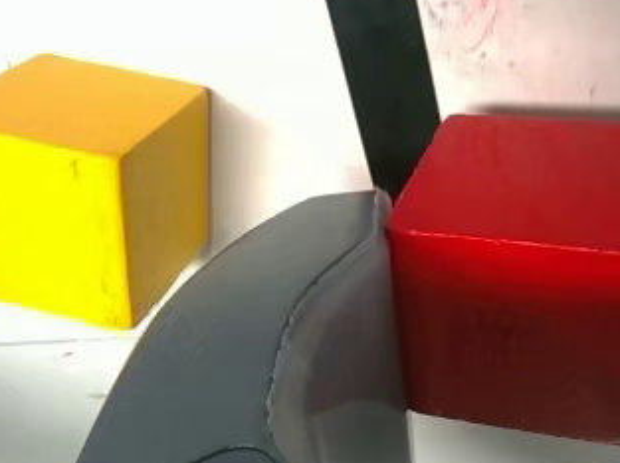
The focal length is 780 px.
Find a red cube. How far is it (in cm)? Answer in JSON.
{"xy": [533, 270], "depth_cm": 11.0}
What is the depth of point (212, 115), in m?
0.173
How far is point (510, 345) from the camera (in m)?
0.118
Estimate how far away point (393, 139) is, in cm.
16.7
